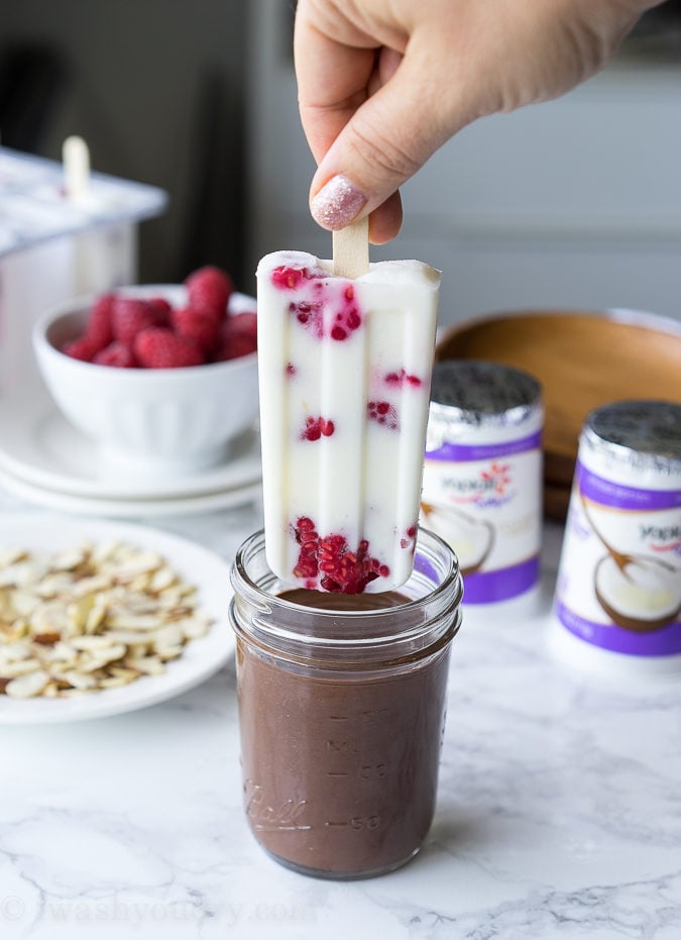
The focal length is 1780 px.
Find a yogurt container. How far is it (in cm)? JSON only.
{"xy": [485, 475], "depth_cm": 75.6}
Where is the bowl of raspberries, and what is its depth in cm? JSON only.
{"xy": [155, 371], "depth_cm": 86.5}
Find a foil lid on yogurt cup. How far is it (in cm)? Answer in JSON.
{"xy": [481, 400], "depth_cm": 76.3}
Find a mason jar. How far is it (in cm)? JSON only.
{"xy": [342, 712], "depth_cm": 62.0}
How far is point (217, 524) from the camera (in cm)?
87.1
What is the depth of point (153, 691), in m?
0.70
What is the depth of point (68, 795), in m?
0.68
